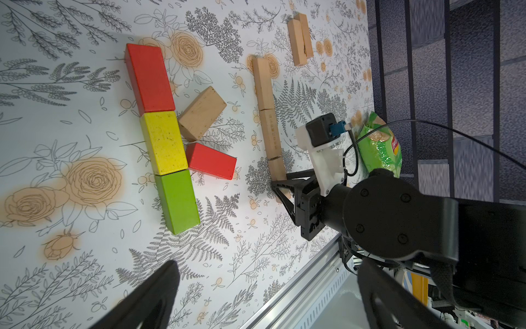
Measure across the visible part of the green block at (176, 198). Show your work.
True size: about 5.9 cm
Edges: (171, 173), (184, 230)
Size in pixels = sqrt((184 - 171)^2 + (230 - 173)^2) = 58 px
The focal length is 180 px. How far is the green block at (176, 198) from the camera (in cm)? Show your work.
Distance = focal length * true size / size in pixels = 180 * 5.9 / 58 = 18.3 cm
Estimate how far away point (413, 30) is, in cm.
60.0
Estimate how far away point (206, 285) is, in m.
0.25
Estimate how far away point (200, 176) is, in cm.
24.3
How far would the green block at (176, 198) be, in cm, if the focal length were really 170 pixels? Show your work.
Distance = focal length * true size / size in pixels = 170 * 5.9 / 58 = 17.3 cm
